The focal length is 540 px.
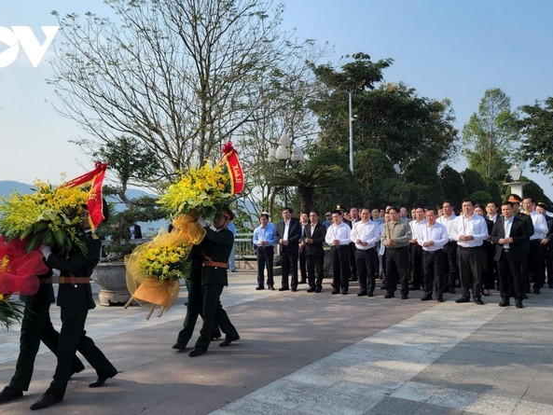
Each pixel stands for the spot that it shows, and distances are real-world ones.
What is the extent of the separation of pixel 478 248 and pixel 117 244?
6.65 m

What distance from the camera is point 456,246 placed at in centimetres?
1061

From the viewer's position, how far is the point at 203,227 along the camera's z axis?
6.26m

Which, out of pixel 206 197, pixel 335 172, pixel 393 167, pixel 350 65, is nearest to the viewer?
pixel 206 197

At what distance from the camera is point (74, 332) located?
4.82 meters

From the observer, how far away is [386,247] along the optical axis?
10.6m

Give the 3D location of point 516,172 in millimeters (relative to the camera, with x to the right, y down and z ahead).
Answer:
(11438, -1693, 25398)

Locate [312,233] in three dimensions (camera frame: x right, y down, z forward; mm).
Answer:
(792, 566, 11623)

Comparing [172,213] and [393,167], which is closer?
[172,213]

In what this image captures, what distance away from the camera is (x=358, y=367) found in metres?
5.54

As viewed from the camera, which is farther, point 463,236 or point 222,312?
point 463,236

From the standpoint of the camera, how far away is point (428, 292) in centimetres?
1000

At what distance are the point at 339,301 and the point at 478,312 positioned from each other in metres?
2.61

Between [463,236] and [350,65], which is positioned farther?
[350,65]

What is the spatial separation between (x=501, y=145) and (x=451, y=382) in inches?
2085

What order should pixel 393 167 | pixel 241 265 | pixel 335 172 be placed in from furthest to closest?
pixel 393 167, pixel 241 265, pixel 335 172

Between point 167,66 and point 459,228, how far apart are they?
11.3 m

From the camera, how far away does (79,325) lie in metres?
4.86

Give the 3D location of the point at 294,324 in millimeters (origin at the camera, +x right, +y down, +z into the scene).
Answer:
(267, 1748, 8029)

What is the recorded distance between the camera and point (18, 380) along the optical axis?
4.73 metres

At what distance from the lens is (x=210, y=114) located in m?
17.5

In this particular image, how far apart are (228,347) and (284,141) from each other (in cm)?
863

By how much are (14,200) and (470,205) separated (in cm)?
747
